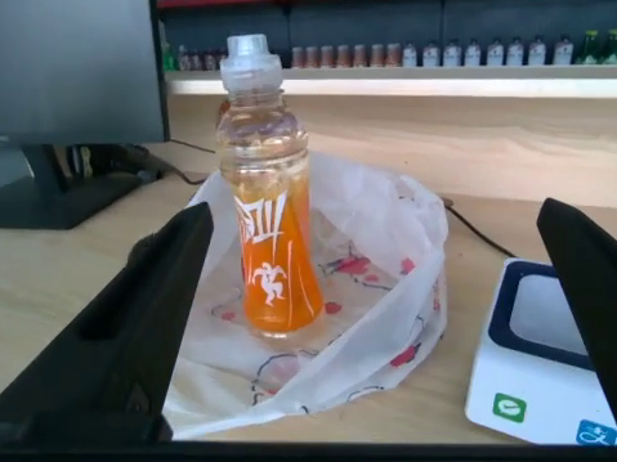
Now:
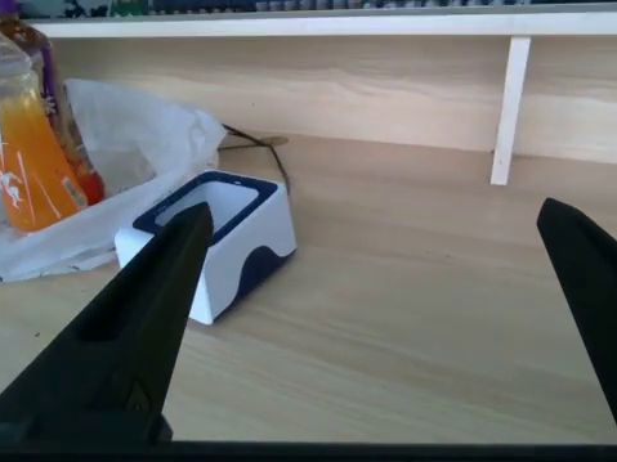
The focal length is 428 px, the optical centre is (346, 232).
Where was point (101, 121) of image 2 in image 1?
hidden
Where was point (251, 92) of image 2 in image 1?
[406, 149]
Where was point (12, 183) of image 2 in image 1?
[277, 278]
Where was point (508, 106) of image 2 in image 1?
out of view
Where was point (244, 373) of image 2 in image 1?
out of view
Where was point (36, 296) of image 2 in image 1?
[343, 427]
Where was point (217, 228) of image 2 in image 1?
hidden
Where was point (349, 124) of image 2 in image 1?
[523, 184]
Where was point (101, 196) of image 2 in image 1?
hidden
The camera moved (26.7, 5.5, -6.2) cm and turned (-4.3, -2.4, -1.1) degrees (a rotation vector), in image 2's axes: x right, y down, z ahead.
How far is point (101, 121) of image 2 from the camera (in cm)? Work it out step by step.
Match in image 1: hidden, so can't triangulate
Estimated depth ≈ 54.6 cm
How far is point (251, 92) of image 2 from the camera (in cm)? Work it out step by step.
Match in image 1: (406, 149)
Lens distortion: small
Corrected for the turn = (406, 149) rotated by (4.3, 2.4, 1.1) degrees = (428, 116)
Shift in x = 428 − 251 = 177 px
Pixels from centre = 428 − 346 = 82 px
Depth = (focal length × move right − pixels from centre × move ahead) ÷ shift = (428 × 26.7 − 82 × (-6.2)) ÷ 177 = (11427.6 − (-508.4)) ÷ 177 = 11936 ÷ 177 = 67.4 cm
